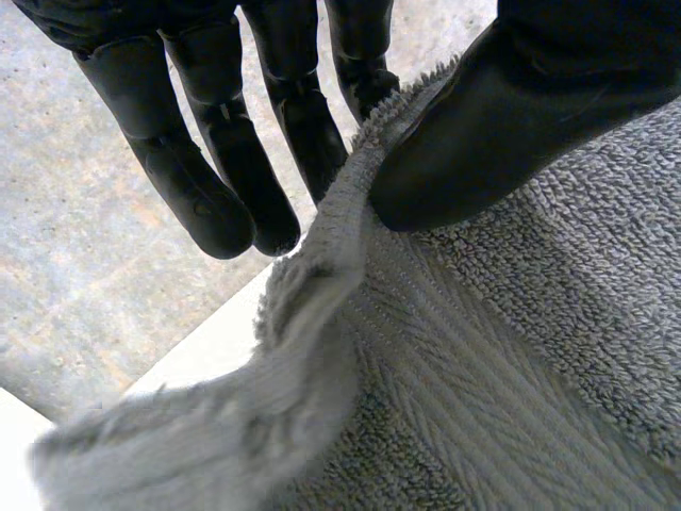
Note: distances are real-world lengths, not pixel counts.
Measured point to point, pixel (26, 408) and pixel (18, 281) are 0.148 meters apart.
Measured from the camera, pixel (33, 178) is 0.462 meters away.
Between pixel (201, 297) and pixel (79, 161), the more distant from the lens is pixel (201, 297).
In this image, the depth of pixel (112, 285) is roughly 0.511 meters.
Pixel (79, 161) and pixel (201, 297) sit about 0.214 meters from each other.
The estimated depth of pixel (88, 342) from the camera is 0.514 meters.
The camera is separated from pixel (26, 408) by 0.482 meters.
